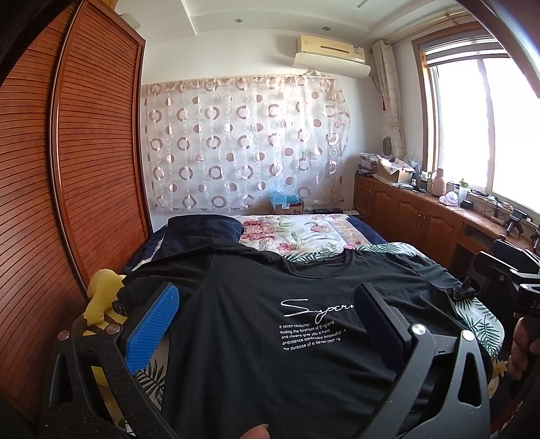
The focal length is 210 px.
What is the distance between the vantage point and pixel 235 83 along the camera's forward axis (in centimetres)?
170.5

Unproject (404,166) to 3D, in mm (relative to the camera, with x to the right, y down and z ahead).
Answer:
(1327, -583, 1625)

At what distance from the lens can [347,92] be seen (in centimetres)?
183.7

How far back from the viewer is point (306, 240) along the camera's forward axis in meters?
1.204

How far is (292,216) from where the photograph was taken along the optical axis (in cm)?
157.9

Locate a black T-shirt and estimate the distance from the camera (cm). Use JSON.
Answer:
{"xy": [270, 355], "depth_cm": 25.2}

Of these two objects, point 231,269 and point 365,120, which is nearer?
point 231,269

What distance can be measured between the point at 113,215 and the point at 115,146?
1.154 feet

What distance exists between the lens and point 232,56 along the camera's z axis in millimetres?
1597

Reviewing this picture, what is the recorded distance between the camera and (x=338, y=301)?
34.5cm

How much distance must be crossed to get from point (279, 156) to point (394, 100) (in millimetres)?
1437

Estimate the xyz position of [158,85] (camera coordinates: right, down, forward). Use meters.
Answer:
(-1.095, -1.451, 1.568)

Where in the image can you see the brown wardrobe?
(84, 169)

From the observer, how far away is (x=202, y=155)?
6.321ft

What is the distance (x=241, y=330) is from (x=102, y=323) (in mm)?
392

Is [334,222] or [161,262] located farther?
[334,222]

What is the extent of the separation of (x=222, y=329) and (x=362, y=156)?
2.266m

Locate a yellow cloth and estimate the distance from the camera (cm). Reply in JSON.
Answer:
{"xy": [101, 297], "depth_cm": 40.6}

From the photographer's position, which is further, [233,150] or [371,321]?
[233,150]

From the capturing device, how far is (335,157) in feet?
6.849
